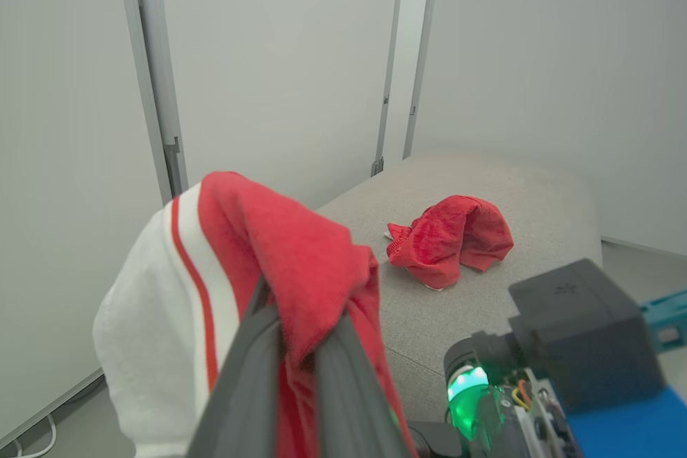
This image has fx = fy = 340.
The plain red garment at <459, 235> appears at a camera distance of 18.3 inches.
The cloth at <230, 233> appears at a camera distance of 4.0 inches.
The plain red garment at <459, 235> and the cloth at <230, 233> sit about 17.0 inches from each other.
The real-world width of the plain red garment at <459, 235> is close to 3.9 inches.
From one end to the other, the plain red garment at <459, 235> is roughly 6.6 inches.
